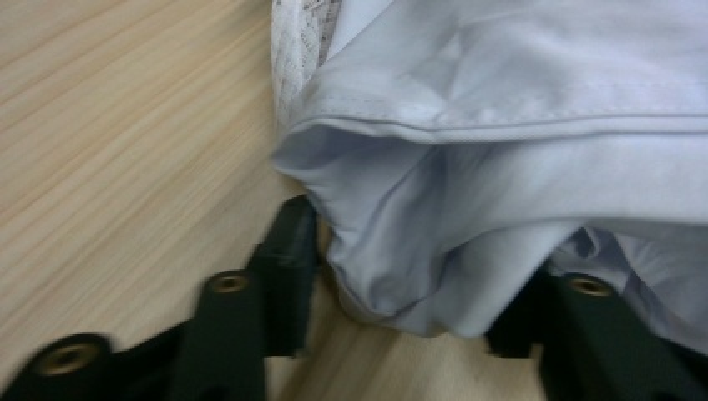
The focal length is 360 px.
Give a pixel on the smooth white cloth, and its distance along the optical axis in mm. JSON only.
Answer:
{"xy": [466, 208], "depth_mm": 73}

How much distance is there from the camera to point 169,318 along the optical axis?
108mm

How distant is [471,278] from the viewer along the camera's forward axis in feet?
0.244

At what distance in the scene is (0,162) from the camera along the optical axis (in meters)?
0.121

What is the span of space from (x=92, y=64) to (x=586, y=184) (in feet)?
0.562

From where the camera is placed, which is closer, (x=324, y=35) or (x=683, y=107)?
(x=683, y=107)

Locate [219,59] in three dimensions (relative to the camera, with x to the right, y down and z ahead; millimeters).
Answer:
(-56, -59, 149)

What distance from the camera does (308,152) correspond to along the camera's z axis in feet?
0.285

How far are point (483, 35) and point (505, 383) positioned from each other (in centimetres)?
10.0

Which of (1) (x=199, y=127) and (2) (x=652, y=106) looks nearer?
(2) (x=652, y=106)

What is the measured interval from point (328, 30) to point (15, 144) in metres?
0.114

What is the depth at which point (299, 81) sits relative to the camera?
0.105 m

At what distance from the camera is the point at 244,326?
0.188 ft

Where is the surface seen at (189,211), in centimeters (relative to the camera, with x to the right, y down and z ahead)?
(-5.6, 0.4, 12.2)

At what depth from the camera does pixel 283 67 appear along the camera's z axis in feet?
0.362

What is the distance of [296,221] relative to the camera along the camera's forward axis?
8.5 cm

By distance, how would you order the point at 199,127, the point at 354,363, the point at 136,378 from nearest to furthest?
the point at 136,378
the point at 354,363
the point at 199,127

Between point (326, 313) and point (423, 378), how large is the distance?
1.39 inches
